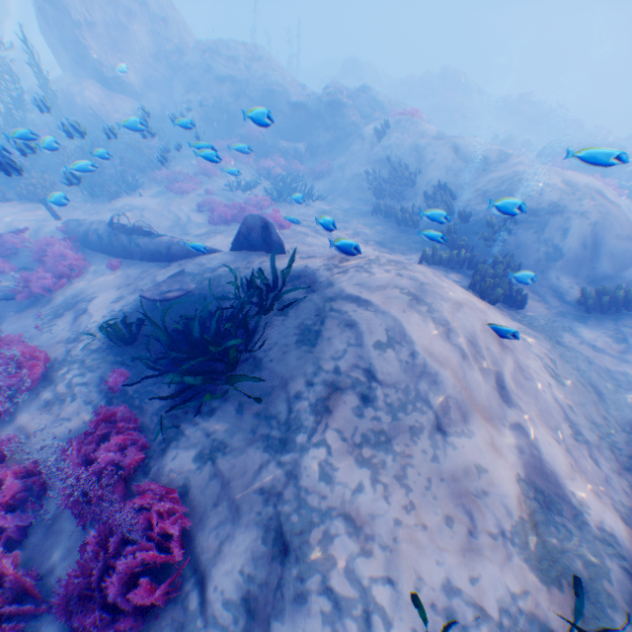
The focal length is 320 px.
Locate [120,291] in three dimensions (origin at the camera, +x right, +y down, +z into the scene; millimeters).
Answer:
(-5034, -624, 8156)

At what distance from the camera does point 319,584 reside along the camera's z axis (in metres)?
2.98

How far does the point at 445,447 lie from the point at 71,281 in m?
11.0

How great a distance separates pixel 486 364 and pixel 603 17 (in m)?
107

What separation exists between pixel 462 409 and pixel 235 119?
70.6 ft

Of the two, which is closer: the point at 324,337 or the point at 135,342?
the point at 324,337

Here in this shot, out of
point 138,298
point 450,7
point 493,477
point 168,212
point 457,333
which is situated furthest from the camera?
point 450,7

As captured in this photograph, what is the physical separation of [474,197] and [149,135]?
12.4m

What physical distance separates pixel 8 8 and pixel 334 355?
4417 centimetres

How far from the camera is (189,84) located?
2016cm

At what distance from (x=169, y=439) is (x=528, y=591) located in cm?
439

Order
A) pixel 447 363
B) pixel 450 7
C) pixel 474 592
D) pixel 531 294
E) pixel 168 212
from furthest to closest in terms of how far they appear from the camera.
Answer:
1. pixel 450 7
2. pixel 168 212
3. pixel 531 294
4. pixel 447 363
5. pixel 474 592

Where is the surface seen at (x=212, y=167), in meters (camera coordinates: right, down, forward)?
(-5.70, -8.21, 17.45)

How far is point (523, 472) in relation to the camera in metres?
3.85

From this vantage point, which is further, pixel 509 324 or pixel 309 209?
pixel 309 209

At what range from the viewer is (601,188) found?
10477 mm

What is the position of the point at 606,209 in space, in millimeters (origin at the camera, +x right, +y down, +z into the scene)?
(8592, -3136, 9336)

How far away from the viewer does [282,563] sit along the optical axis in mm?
3164

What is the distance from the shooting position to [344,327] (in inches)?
181

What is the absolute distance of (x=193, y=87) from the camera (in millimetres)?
20172

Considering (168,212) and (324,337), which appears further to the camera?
(168,212)

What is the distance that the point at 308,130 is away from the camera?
63.2ft

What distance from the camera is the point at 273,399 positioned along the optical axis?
4.28 m
